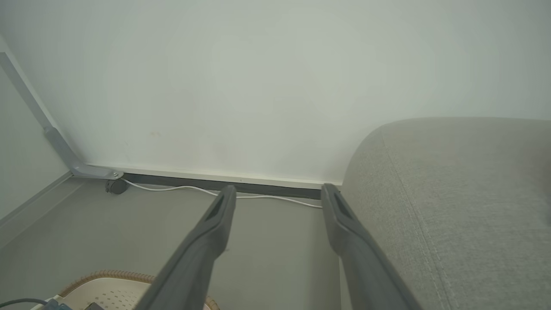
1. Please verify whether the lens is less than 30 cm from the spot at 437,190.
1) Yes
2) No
1)
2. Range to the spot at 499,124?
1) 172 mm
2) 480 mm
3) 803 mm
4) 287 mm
4)
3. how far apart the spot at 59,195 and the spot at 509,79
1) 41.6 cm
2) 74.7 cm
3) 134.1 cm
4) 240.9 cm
3)
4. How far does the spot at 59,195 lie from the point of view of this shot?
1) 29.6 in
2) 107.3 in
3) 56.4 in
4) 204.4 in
1)
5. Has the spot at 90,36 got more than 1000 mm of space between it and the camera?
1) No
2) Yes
1)
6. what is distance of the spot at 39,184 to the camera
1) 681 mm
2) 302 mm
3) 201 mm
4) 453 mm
1)
